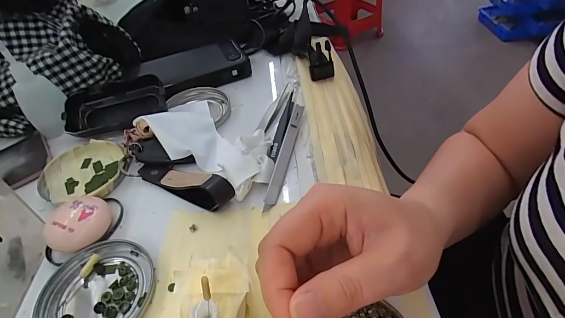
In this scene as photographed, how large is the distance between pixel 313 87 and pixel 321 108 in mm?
43

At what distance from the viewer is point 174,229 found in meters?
0.267

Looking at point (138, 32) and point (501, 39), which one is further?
point (501, 39)

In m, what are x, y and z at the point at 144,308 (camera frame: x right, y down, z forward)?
(-0.096, 0.104, 0.222)

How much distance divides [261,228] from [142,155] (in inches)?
5.54

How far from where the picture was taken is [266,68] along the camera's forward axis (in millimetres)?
450

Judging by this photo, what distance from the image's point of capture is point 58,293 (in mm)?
235

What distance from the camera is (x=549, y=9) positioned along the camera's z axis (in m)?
1.618

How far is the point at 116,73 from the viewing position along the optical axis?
15.84 inches

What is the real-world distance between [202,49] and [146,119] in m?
0.152

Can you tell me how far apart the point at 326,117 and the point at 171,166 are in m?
0.167

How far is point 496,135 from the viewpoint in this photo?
0.298m

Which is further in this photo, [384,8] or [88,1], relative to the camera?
[384,8]

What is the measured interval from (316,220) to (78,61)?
348 mm

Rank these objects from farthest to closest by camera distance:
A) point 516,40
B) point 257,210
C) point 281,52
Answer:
1. point 516,40
2. point 281,52
3. point 257,210

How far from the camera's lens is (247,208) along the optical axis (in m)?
0.275

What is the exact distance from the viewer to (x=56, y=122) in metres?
0.347

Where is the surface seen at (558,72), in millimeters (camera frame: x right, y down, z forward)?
(194, -61, 222)

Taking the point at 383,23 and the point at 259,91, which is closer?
the point at 259,91

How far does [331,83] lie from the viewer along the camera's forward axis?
0.388 metres

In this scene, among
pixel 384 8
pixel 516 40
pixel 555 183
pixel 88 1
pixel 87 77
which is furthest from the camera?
pixel 384 8

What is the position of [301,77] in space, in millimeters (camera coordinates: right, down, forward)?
(25, -104, 402)

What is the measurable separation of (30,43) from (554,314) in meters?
0.549
